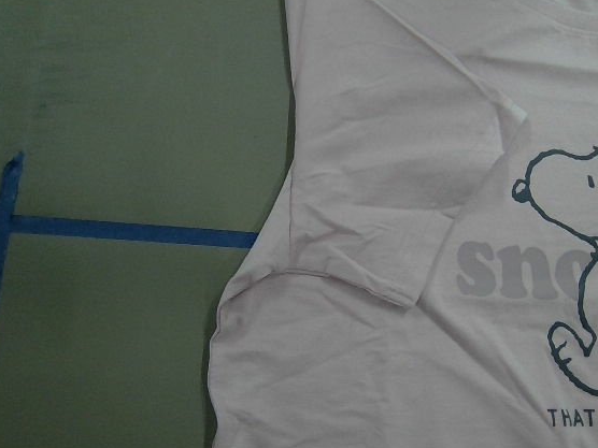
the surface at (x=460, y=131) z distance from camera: 0.335 m.
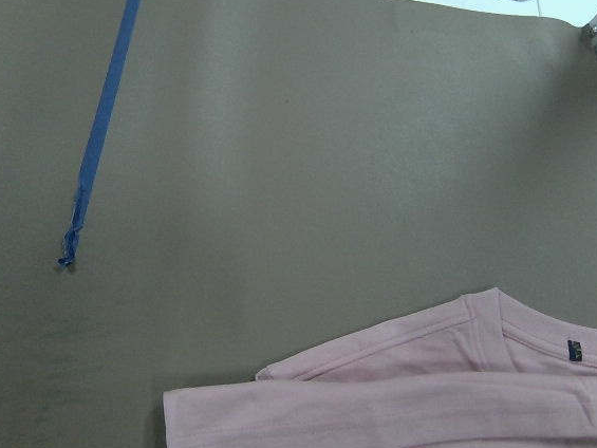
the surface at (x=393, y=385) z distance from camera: 0.286 m.
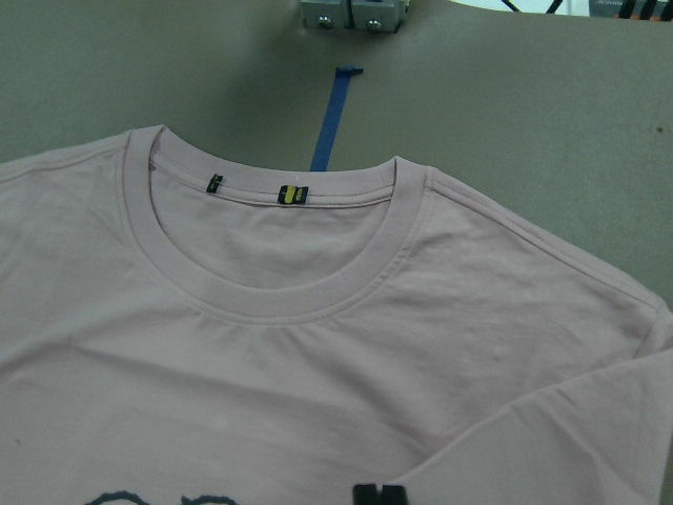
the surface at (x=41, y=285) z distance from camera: 0.288 m.
